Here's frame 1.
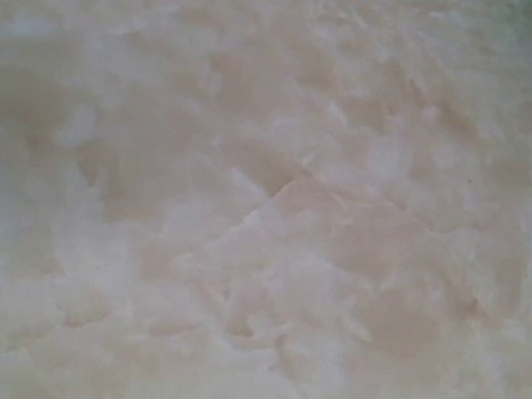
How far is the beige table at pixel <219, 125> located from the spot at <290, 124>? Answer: About 4.6 cm
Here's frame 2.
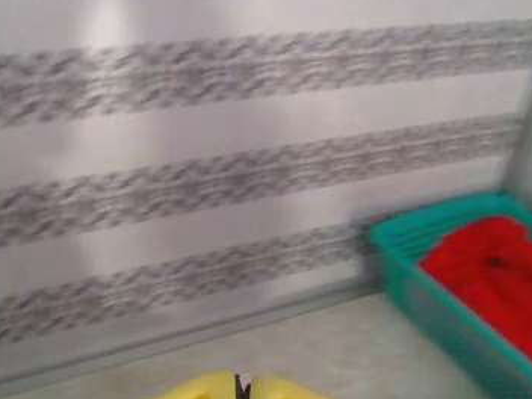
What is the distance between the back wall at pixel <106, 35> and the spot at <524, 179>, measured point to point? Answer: About 66.0 cm
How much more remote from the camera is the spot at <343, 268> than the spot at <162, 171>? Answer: About 22.0 cm
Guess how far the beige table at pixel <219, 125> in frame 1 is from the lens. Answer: About 31.6 cm
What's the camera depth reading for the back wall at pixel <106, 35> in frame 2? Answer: About 54.2 cm
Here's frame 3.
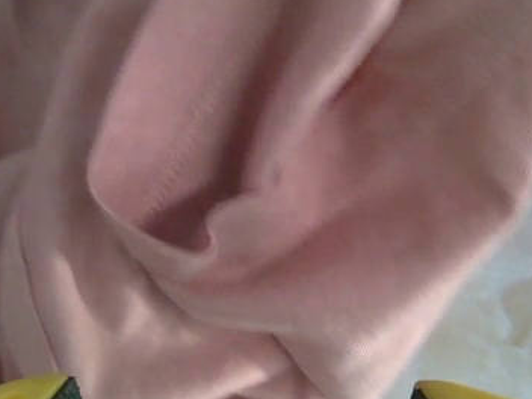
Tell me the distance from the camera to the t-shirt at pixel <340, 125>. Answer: About 15.4 cm
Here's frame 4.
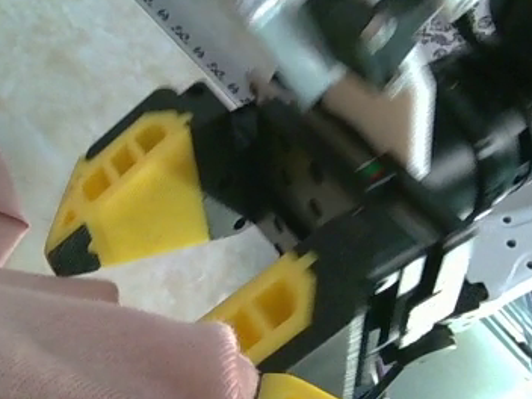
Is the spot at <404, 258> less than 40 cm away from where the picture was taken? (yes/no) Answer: Yes
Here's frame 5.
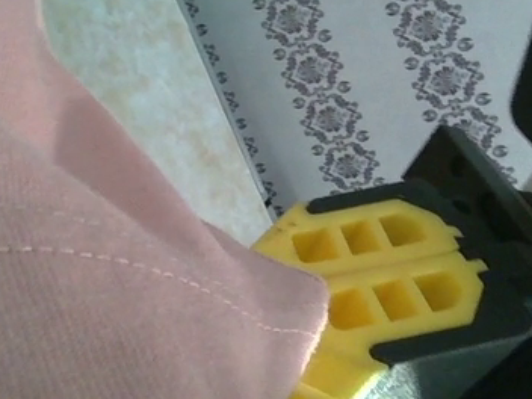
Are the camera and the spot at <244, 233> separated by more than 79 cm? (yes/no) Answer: No
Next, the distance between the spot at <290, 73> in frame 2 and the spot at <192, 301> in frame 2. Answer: About 31.3 cm
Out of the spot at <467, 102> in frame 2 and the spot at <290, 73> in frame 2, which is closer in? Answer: The spot at <290, 73> in frame 2
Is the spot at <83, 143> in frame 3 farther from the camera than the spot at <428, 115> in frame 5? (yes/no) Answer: No
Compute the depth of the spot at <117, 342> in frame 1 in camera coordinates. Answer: About 24.9 cm
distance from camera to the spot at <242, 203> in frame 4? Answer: About 22.6 cm
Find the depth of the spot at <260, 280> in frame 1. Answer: About 29.4 cm
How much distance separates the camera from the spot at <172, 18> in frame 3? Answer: About 12.1 cm
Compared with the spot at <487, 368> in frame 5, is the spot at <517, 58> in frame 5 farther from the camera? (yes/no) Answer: Yes
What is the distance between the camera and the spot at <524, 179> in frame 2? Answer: About 90.7 cm
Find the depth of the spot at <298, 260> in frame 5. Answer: About 14.6 cm
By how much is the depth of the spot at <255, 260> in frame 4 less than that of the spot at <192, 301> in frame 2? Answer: 24.9 cm
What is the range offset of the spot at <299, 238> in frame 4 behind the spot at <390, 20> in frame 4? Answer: About 7.8 cm
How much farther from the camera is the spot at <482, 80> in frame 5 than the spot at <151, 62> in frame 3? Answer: 48.6 cm
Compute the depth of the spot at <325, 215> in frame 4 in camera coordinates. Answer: About 18.3 cm
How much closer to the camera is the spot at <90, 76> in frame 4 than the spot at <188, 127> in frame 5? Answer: 7.7 cm
